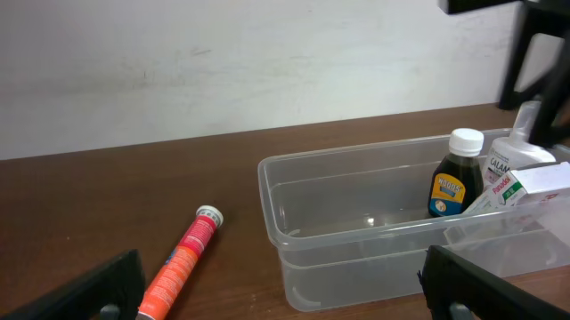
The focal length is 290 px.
- jaw tips to the dark bottle seen at (456, 189) forward along the approach axis: 202 mm
- the container seen at (333, 179) lateral side vs the fingertips: right
- TCP-closest the orange tube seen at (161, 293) or the white bottle seen at (513, 154): the orange tube
- fingertip-to-dark bottle seen at (456, 189) lateral offset: right by 189 mm
- the container seen at (333, 179) forward distance from tips along the tool axis: 222 mm
